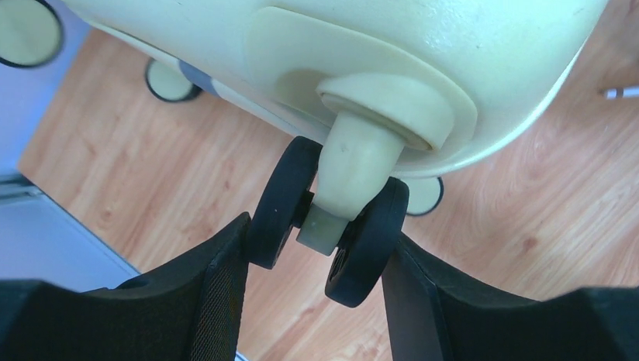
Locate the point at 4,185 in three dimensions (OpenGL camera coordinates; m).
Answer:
(-0.443, -0.007, -0.472)

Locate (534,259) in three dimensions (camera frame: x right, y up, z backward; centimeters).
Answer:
(24.3, -9.0, -37.0)

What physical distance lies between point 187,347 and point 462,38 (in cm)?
10.1

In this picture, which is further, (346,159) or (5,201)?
(5,201)

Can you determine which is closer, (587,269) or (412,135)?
(412,135)

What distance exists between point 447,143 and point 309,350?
15.49 inches

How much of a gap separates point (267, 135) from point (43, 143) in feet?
1.057

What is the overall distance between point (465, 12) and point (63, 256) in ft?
1.855

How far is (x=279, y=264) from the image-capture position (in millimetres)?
424

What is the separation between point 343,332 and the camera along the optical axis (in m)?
0.419

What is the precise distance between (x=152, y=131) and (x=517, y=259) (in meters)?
0.470

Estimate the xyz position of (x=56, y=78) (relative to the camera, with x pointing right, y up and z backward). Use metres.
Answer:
(-0.346, 0.134, -0.442)

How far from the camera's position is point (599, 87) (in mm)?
340

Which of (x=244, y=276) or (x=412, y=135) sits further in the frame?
(x=244, y=276)

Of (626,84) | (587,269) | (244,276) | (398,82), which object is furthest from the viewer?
(587,269)

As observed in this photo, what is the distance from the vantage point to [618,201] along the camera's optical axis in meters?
0.348

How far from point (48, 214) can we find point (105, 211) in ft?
0.407

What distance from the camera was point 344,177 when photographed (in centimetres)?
10.7

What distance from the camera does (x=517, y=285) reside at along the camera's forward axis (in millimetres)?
376

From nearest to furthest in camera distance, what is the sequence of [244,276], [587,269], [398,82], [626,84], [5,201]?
[398,82] → [244,276] → [626,84] → [587,269] → [5,201]

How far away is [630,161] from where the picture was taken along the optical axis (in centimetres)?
34.2

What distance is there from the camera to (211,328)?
8.9cm

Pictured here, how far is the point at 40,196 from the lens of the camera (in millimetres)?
508
